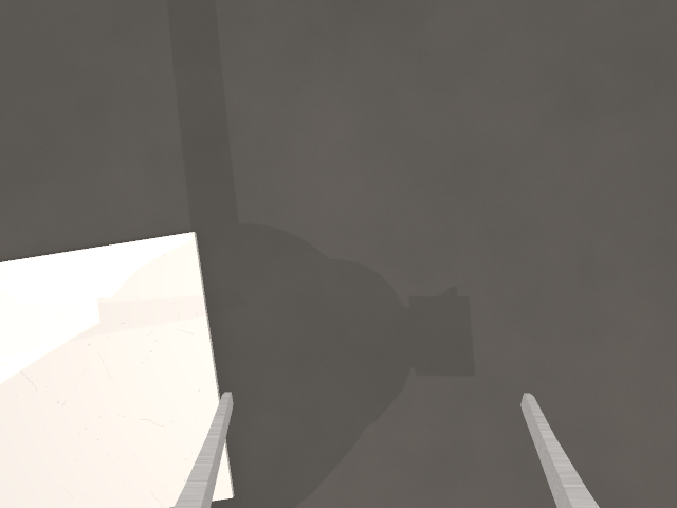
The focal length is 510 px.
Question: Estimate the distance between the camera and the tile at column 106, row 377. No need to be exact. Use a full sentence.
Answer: The tile at column 106, row 377 sits 8 in from the camera.

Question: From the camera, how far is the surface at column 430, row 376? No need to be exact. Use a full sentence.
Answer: The depth of the surface at column 430, row 376 is 8 in.

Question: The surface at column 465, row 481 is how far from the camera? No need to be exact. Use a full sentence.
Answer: The surface at column 465, row 481 lies at roughly 8 in from the camera.

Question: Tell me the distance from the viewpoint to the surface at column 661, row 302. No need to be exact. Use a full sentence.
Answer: From where the picture was taken, the surface at column 661, row 302 is about 8 in away.

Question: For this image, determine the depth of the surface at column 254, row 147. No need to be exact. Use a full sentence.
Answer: The estimated depth of the surface at column 254, row 147 from the camera is 8 in.

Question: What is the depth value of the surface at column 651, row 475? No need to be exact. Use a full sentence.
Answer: From the look of it, the surface at column 651, row 475 is 8 in from the camera.

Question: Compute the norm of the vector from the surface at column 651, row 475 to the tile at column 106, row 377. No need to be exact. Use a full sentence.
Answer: The distance separating the surface at column 651, row 475 and the tile at column 106, row 377 is roughly 8 in.

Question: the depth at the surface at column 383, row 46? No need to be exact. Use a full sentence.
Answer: From where the picture was taken, the surface at column 383, row 46 is about 8 in away.

